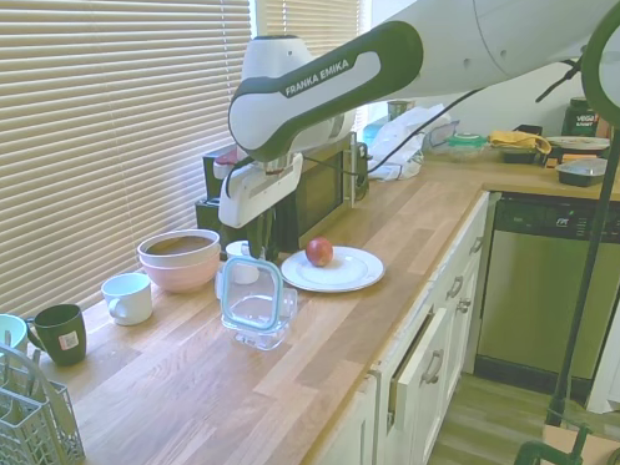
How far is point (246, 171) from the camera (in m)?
0.72
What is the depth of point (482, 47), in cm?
43.2
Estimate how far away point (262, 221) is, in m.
0.81
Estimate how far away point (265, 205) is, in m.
0.78
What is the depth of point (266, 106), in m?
0.55
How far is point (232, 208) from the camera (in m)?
0.71
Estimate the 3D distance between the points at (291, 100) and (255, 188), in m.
0.22
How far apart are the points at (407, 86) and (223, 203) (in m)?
0.32
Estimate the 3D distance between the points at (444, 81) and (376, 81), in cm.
6.4
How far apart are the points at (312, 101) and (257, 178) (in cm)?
21.9
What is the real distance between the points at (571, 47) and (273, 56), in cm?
35.0
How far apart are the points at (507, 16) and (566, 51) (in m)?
0.06
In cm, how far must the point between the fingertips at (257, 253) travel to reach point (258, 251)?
1.7
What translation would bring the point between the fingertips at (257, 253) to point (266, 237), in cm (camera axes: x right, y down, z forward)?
1.5, -2.7, -1.9
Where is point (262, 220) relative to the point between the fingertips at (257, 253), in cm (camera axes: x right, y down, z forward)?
0.9, -5.2, -5.5
